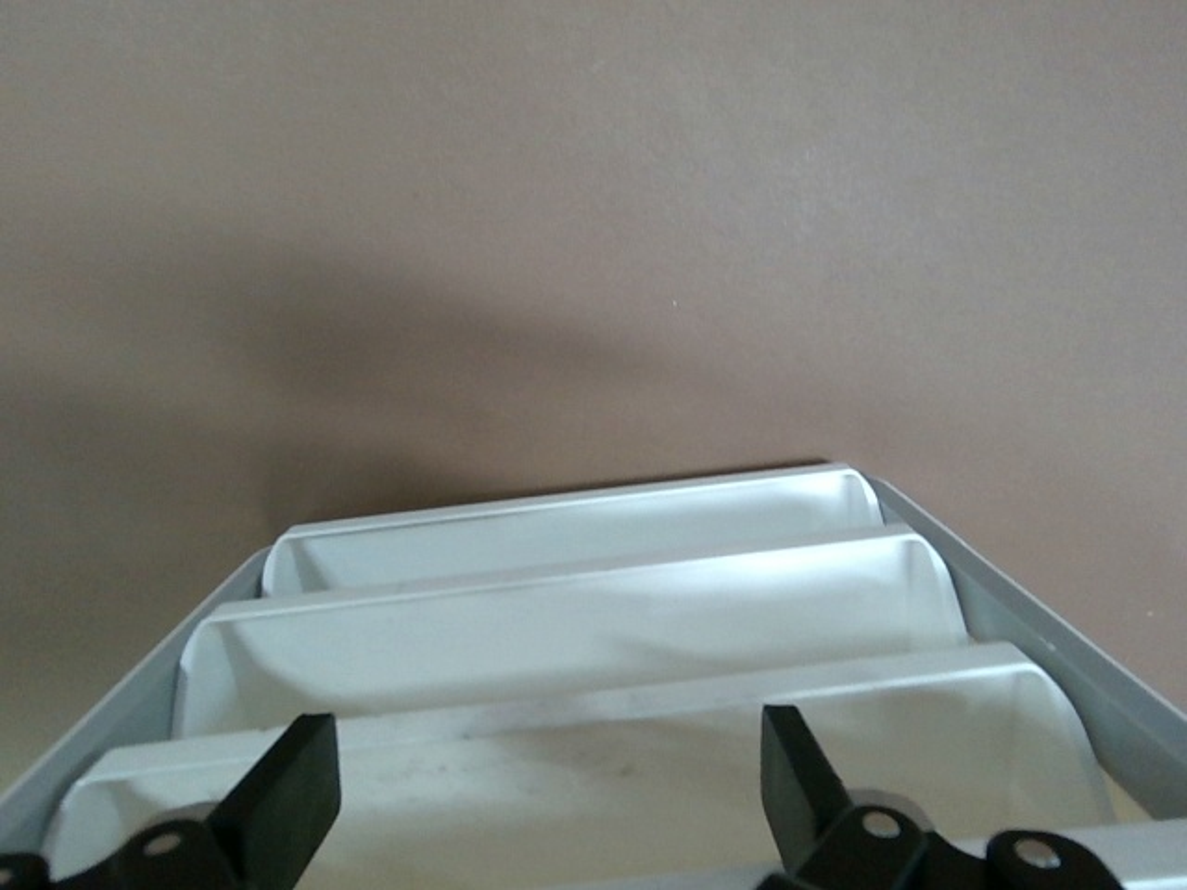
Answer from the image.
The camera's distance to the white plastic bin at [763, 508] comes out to 30.7 centimetres.
